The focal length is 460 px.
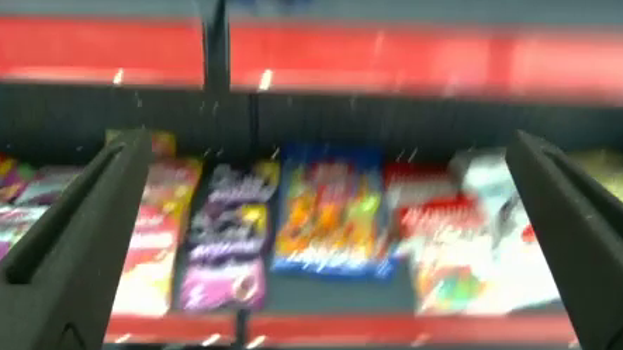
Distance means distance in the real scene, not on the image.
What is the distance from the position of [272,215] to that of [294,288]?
0.122m

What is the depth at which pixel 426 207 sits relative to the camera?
0.684 m

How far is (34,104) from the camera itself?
708 millimetres

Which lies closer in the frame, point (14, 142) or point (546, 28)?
point (546, 28)

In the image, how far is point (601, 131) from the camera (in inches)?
31.54

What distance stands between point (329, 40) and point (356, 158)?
0.453 meters

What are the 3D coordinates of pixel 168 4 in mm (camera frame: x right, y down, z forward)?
(-97, -115, 307)

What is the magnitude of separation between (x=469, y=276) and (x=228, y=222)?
0.342m

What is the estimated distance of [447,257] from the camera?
0.642 meters

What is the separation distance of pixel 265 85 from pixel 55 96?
0.538 m

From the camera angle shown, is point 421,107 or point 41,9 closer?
point 41,9

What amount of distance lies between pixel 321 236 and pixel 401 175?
0.205 metres

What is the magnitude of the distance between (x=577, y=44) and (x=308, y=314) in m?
0.429

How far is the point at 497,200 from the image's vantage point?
69.7cm

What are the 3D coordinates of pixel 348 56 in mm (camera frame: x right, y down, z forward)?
(25, -79, 309)

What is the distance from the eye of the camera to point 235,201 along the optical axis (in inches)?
27.31

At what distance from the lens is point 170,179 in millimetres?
700

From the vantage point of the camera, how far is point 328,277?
62.7cm

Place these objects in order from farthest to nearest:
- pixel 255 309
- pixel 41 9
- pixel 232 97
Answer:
pixel 232 97, pixel 255 309, pixel 41 9

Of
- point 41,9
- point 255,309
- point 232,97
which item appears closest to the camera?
point 41,9

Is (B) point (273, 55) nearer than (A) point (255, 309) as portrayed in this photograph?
Yes

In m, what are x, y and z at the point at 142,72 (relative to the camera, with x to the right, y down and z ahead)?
(-0.114, -0.069, 0.308)

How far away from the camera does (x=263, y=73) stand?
31.0cm
